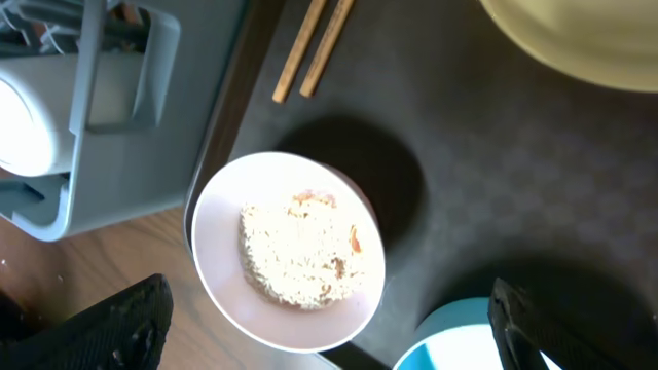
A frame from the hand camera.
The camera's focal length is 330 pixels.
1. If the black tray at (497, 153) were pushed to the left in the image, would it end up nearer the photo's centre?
yes
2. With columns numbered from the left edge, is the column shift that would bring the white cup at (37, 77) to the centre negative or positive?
positive
